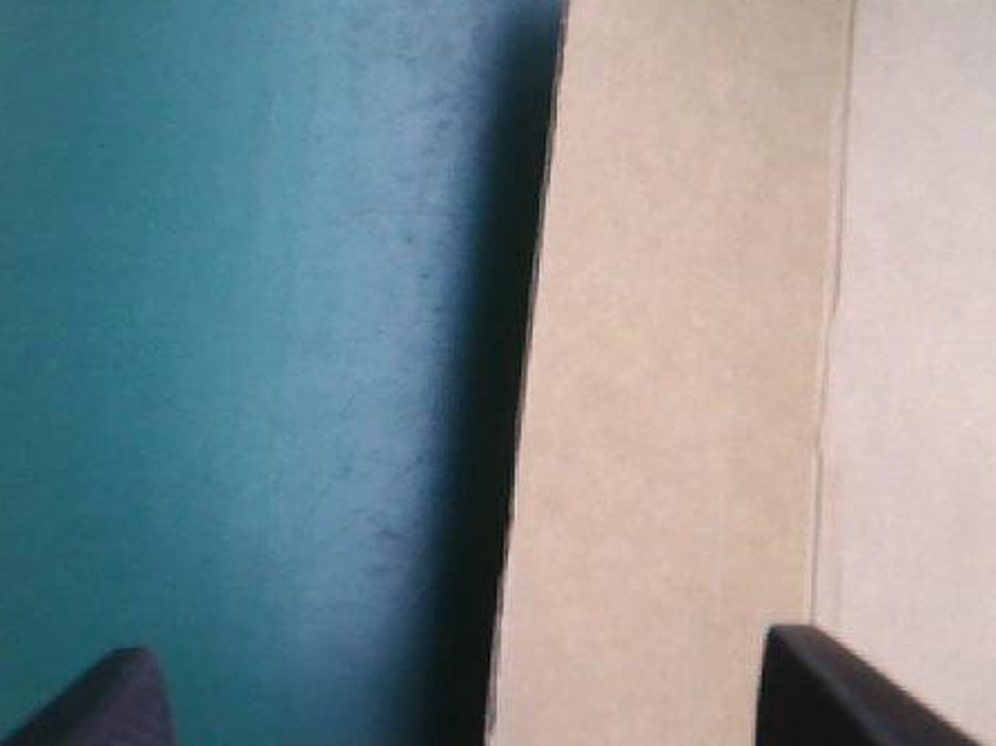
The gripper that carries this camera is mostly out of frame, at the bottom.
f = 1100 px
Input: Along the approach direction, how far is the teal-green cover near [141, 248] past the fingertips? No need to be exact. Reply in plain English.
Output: Measured along the approach axis, the fingertips are short of the teal-green cover near [141, 248] by 15 cm.
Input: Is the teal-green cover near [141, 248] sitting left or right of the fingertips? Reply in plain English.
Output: The teal-green cover near [141, 248] is positioned to the gripper's left.
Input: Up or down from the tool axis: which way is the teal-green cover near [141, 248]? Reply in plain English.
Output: In the gripper's frame, pointing straight at the teal-green cover near [141, 248] requires the gripper to move up.
